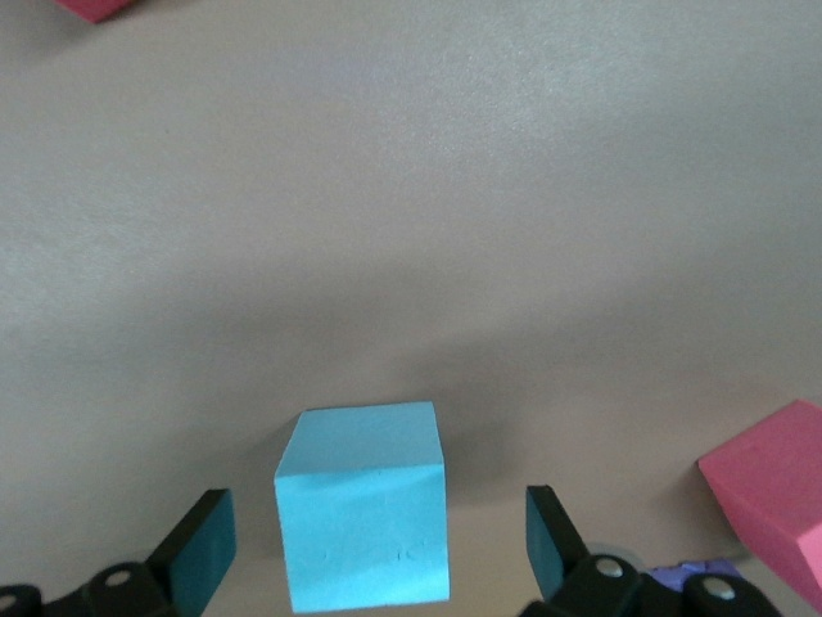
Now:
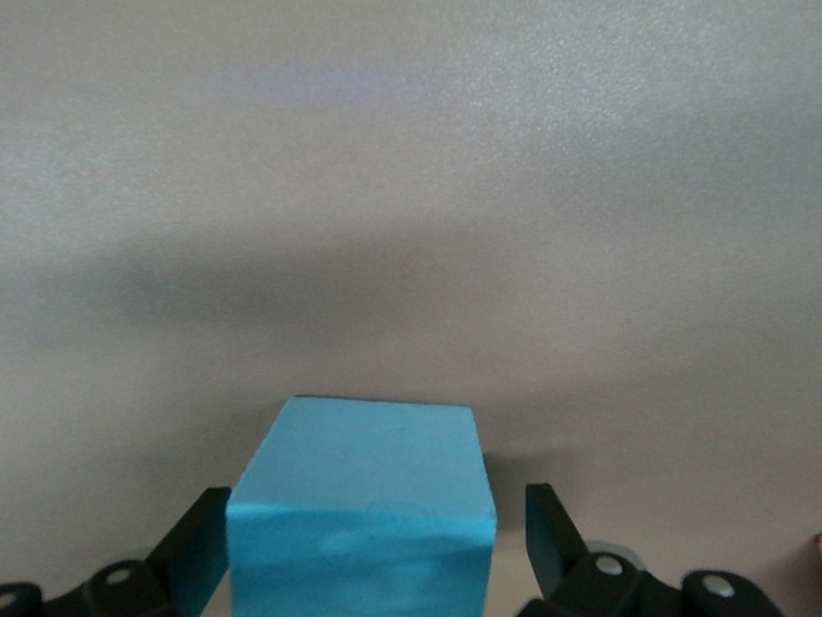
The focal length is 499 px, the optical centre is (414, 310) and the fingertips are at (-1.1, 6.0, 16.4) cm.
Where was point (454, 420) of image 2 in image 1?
[419, 411]
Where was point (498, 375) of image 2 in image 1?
[448, 376]
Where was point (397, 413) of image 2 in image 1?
[380, 411]
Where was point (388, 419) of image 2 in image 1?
[374, 416]
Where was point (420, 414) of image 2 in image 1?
[396, 410]
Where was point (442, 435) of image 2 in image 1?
[411, 421]
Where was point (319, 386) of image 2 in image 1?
[322, 400]
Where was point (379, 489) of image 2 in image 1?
[370, 457]
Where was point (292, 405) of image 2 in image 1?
[305, 416]
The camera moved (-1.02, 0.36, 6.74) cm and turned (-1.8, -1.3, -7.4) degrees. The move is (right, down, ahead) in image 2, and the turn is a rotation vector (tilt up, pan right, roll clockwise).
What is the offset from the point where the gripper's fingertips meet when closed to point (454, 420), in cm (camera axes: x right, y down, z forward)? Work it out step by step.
Match in image 1: (419, 411)
Lens distortion: small
Corrected for the turn = (419, 411) rotated by (1.8, 1.3, 7.4) degrees = (418, 395)
Disparity in x = 418 - 454 = -36 px
Pixels from centre = 418 - 414 = 4 px
Depth = (focal length * move right - pixels from centre * move ahead) / disparity = (499 * (-1.02) - 4 * 6.74) / (-36) = (-508.98 - 26.96) / (-36) = -535.94 / (-36) = 14.9 cm
Right of the camera = (x - centre x) * depth / focal length = (454 - 414) * 14.9 / 499 = 1.2 cm
Down from the camera = (y - centre y) * depth / focal length = (420 - 310) * 14.9 / 499 = 3.3 cm
From the fingertips = (right, down, depth) - fingertips = (1.2, 3.3, 14.9) - (-1.1, 6.0, 16.4) = (2.3, -2.7, -1.5) cm
Between the fingers? no
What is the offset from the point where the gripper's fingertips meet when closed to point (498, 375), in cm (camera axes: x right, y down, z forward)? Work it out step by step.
Match in image 1: (448, 376)
Lens distortion: small
Corrected for the turn = (448, 376) rotated by (1.8, 1.3, 7.4) degrees = (451, 365)
Disparity in x = 451 - 498 = -47 px
Pixels from centre = 451 - 414 = 37 px
Depth = (focal length * move right - pixels from centre * move ahead) / disparity = (499 * (-1.02) - 37 * 6.74) / (-47) = (-508.98 - 249.38) / (-47) = -758.36 / (-47) = 16.1 cm
Right of the camera = (x - centre x) * depth / focal length = (498 - 414) * 16.1 / 499 = 2.7 cm
Down from the camera = (y - centre y) * depth / focal length = (375 - 310) * 16.1 / 499 = 2.1 cm
From the fingertips = (right, down, depth) - fingertips = (2.7, 2.1, 16.1) - (-1.1, 6.0, 16.4) = (3.8, -3.9, -0.3) cm
Between the fingers? no
